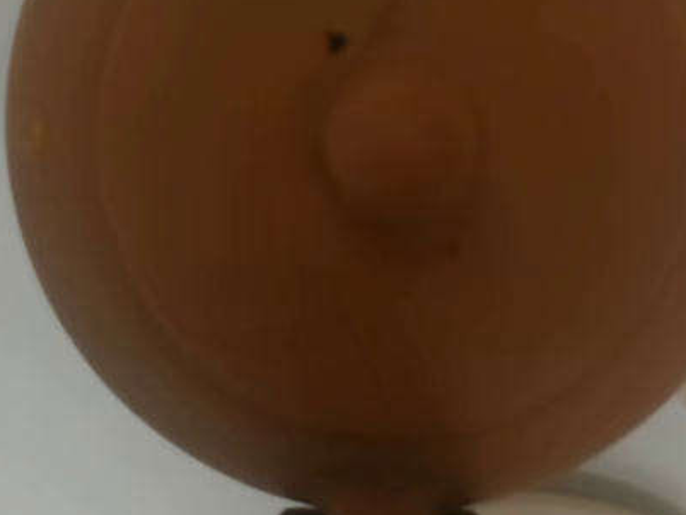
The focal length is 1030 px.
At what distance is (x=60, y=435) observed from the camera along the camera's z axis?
259mm

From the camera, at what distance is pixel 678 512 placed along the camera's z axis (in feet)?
0.752

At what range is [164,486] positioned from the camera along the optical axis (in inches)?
10.28

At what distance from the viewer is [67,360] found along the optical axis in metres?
0.249

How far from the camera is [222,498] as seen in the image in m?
0.261

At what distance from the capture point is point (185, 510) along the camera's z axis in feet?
0.866

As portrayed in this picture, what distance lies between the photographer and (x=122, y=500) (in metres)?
0.265

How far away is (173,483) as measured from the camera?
26.0 cm

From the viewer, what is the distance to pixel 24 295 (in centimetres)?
24.2
